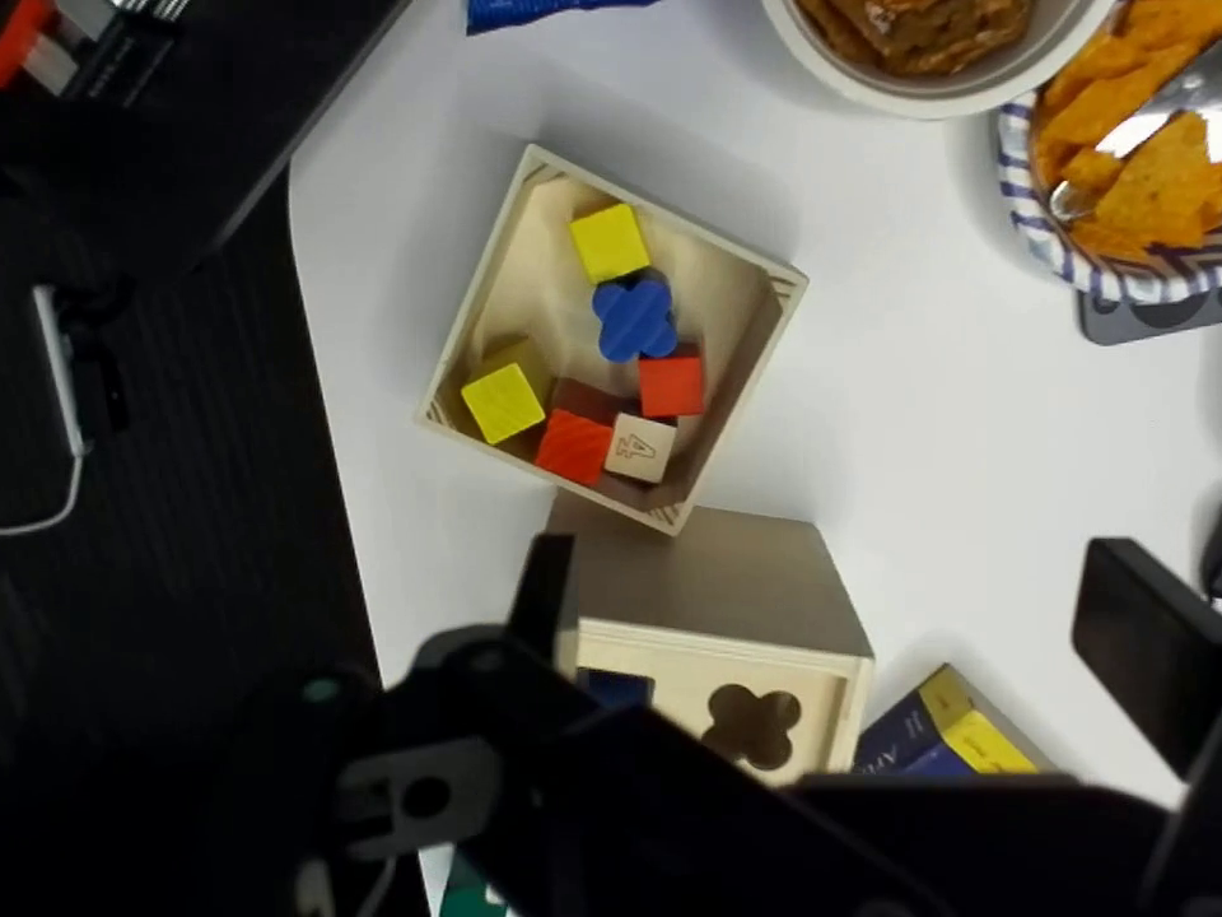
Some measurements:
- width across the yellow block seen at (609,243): 0.029 m.
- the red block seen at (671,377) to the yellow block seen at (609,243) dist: 0.068 m.
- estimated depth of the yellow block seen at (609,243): 0.422 m.
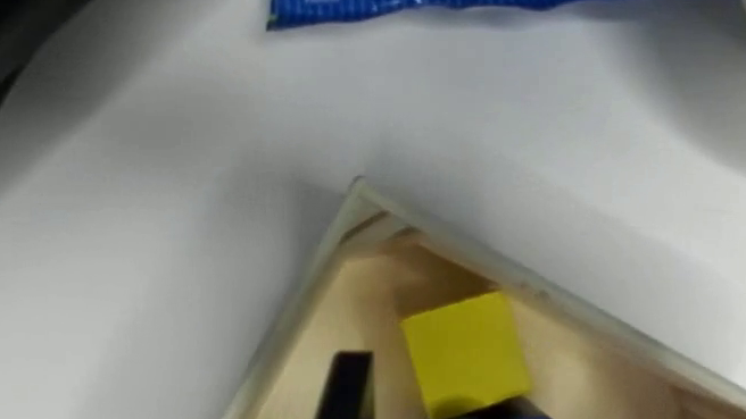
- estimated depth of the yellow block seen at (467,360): 0.225 m.
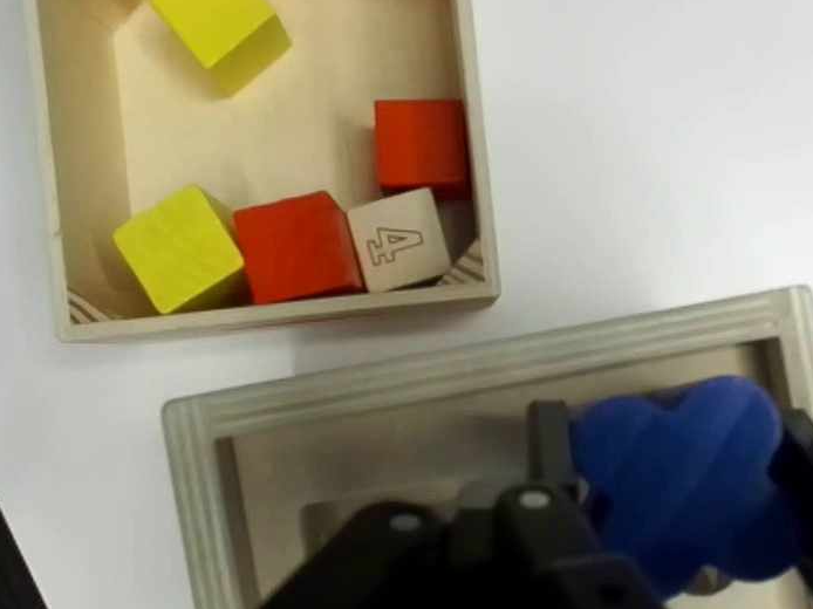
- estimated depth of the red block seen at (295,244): 0.255 m.
